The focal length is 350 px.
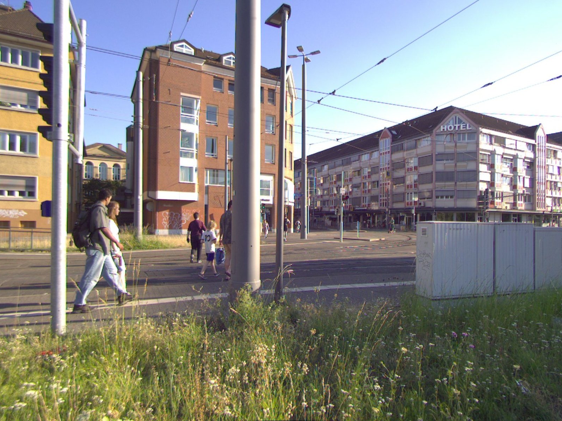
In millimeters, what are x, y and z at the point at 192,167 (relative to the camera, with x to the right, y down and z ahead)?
(-8728, -4108, 34474)

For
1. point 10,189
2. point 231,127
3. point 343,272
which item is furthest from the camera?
point 10,189

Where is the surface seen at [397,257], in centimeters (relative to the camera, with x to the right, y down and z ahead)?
(424, 166, 1251)

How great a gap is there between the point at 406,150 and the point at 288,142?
29653 mm

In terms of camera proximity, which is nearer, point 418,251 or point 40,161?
point 418,251

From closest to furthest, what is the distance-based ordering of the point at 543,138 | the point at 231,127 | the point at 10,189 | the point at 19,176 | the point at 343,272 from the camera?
the point at 231,127 → the point at 343,272 → the point at 19,176 → the point at 10,189 → the point at 543,138

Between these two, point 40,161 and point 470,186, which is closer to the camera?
point 40,161

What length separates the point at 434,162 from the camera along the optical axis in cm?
5760

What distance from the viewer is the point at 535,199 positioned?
63737 millimetres

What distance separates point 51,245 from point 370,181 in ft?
239

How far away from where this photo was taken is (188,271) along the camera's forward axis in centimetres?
903

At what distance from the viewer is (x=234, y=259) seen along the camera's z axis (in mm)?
4387

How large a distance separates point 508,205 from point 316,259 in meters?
62.7

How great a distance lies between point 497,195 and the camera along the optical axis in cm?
5843

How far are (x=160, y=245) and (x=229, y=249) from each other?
546 inches

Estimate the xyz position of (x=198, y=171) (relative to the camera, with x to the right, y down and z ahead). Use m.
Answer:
(-8.36, -3.85, 35.60)

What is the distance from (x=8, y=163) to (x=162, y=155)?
11.4m

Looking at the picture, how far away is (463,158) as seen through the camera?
56213 millimetres

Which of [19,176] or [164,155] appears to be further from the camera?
[164,155]

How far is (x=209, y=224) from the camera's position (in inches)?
328

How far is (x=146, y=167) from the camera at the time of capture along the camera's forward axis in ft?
109

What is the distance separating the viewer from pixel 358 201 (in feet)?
252

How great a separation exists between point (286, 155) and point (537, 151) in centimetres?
5282
